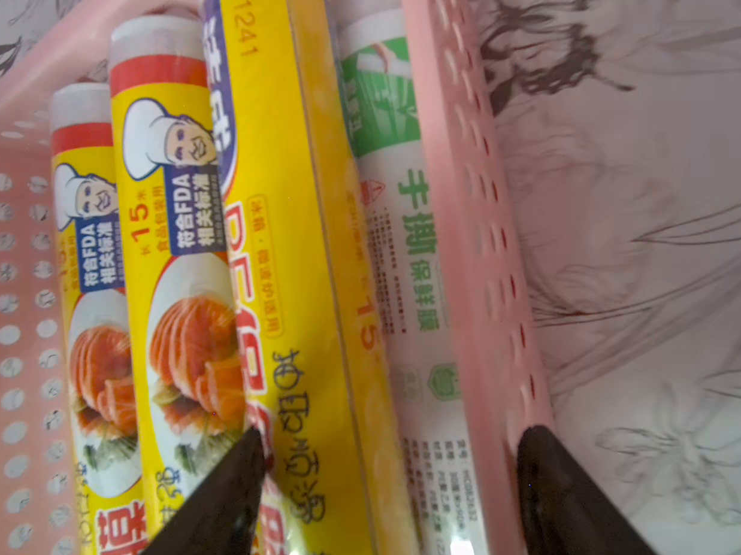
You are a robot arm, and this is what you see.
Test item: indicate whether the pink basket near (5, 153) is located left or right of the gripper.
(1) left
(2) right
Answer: (1)
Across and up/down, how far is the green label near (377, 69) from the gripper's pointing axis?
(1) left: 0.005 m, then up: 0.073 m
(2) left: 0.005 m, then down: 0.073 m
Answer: (1)
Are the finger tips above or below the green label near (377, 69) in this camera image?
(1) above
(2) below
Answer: (2)
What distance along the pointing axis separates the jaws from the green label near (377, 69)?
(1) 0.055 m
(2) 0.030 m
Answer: (1)
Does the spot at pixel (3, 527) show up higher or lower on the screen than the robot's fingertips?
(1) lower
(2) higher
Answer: (1)
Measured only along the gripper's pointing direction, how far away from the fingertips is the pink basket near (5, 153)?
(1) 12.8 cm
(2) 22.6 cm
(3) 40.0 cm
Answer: (1)
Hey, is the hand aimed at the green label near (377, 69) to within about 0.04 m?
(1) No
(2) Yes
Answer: (1)
